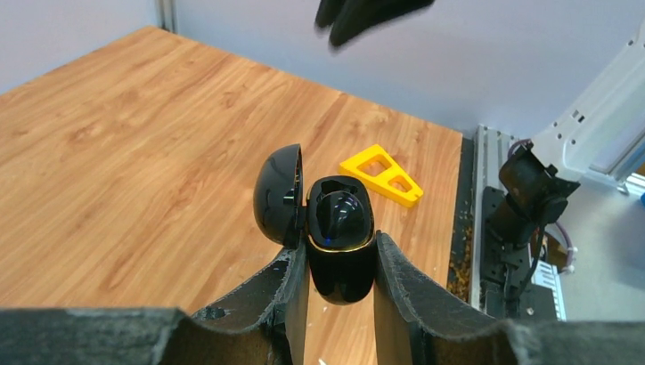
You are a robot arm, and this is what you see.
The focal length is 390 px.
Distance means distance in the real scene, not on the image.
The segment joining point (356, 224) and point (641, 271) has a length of 67.8 cm.
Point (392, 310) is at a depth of 8.8 cm.
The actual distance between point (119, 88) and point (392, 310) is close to 70.9 cm.
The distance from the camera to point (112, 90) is 66.6 cm.
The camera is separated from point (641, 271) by 56.7 cm.
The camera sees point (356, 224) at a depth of 12.0 cm.
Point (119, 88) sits 67.2 cm from the camera.
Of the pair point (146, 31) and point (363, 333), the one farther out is point (146, 31).
